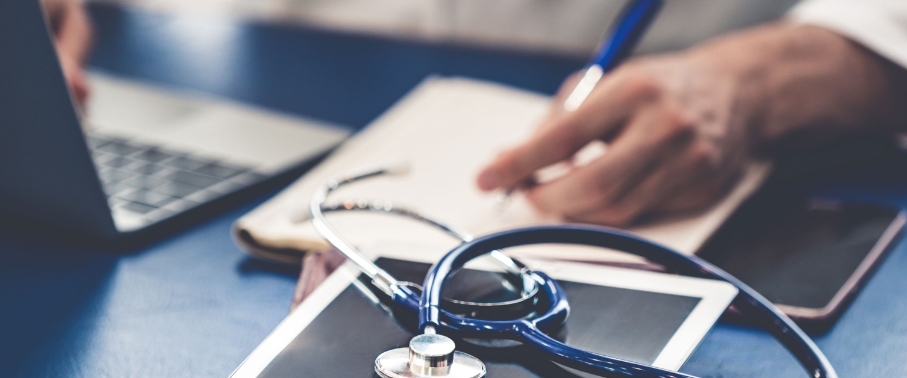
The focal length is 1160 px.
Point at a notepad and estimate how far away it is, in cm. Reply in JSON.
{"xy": [448, 179], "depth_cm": 62.0}
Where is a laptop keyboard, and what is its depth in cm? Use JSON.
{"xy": [161, 179], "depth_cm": 63.6}
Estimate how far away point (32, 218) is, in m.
0.580
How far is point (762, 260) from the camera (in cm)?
52.6
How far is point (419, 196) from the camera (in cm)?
60.1
